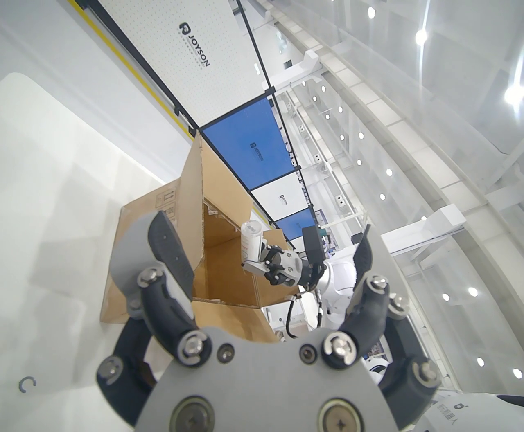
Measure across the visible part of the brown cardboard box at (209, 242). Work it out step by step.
Actual size ≈ 39.7 cm
Endpoints: (157, 189), (271, 304)
Size in pixels = √((271 - 157)² + (304 - 189)²) = 162 px
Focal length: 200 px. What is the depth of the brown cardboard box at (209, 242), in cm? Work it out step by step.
Depth = focal length × actual size / size in pixels = 200 × 39.7 / 162 = 49.0 cm
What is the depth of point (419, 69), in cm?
436.4
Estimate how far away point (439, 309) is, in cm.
563.0
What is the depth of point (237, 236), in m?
0.626
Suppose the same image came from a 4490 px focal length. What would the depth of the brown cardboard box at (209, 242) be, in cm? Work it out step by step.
Depth = focal length × actual size / size in pixels = 4490 × 39.7 / 162 = 1100.3 cm
